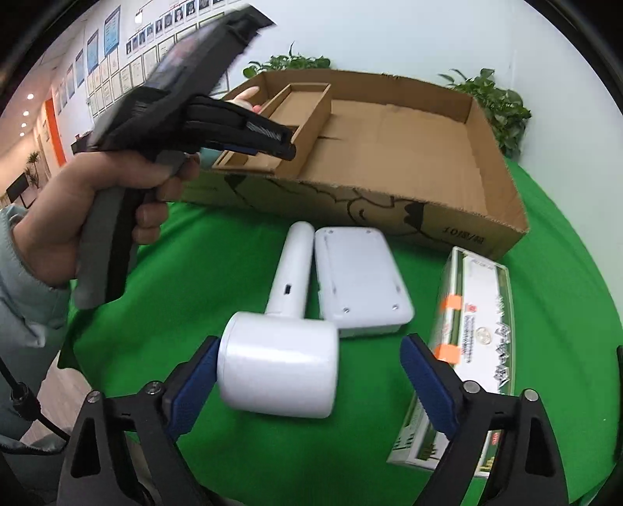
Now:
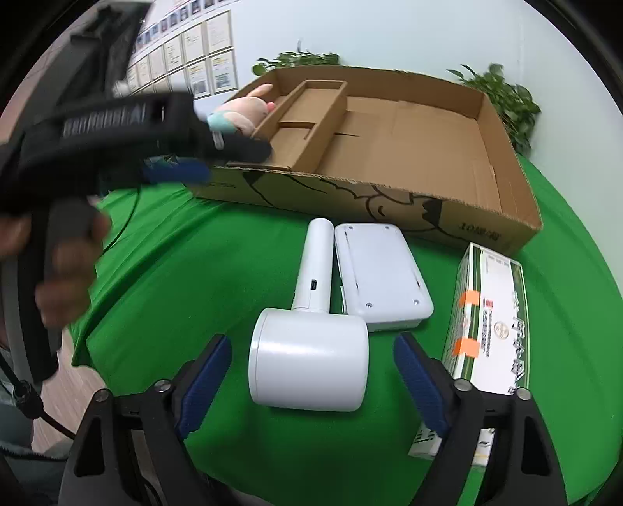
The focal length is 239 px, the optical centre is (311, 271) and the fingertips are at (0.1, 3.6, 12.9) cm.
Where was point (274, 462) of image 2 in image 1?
[252, 468]
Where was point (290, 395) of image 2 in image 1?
[263, 400]
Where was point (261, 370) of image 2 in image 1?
[230, 375]
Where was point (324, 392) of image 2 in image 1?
[296, 398]
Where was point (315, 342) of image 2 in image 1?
[285, 348]
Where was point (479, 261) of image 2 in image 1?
[462, 265]
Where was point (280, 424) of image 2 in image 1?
[257, 429]
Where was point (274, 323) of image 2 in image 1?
[244, 328]
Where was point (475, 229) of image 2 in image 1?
[459, 233]
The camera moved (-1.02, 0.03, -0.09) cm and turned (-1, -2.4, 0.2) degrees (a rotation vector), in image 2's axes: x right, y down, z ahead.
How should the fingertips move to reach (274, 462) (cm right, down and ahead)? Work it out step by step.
Same point in image 1: (252, 468)
Lens distortion: too large to triangulate
Depth ≈ 12.4 cm
Right of the camera ≈ -2.5 cm
Down from the camera ≈ 13.2 cm
Offset = (right, down, depth) - fingertips = (-2.5, 13.2, 12.4) - (0.1, 3.6, 12.9) = (-2.6, 9.6, -0.5) cm
Between the fingers? no
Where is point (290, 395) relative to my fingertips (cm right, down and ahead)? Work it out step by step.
Same point in image 1: (263, 400)
Lens distortion: too large to triangulate
Depth ≈ 12.3 cm
Right of the camera ≈ -1.2 cm
Down from the camera ≈ 7.0 cm
Offset = (right, down, depth) - fingertips = (-1.2, 7.0, 12.3) - (0.1, 3.6, 12.9) = (-1.3, 3.4, -0.6) cm
Between the fingers? no
